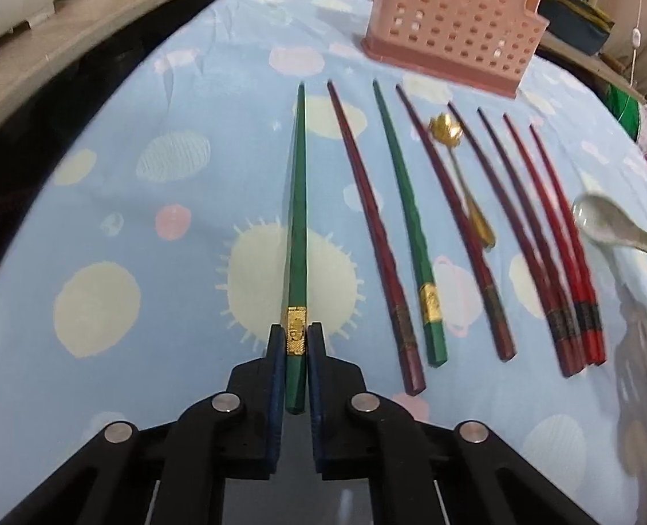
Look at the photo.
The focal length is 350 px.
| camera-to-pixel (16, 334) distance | 118 millimeters |
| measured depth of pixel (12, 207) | 380 millimeters |
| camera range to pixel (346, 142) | 220 millimeters |
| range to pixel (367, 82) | 271 millimeters |
